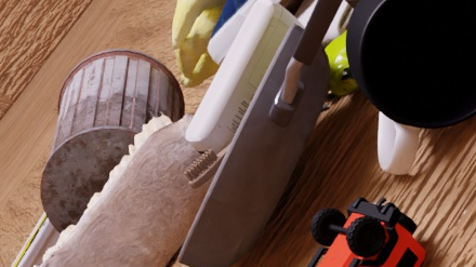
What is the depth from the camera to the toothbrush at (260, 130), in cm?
77.8
